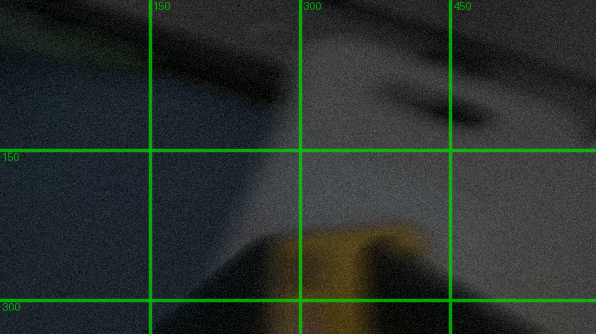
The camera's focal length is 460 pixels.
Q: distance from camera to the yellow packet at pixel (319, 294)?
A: About 21.9 centimetres.
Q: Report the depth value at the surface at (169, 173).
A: About 26.3 centimetres.
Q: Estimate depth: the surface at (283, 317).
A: About 21.3 centimetres.
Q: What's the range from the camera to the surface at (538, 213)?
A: About 21.2 centimetres.
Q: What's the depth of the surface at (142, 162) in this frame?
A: About 26.4 centimetres.
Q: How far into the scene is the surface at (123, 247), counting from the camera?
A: About 23.7 centimetres.
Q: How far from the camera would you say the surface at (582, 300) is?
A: About 17.1 centimetres.
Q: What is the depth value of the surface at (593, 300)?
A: About 17.1 centimetres.
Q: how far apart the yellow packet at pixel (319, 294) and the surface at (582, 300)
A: About 10.6 centimetres.
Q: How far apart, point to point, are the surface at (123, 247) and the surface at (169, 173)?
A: About 4.9 centimetres.
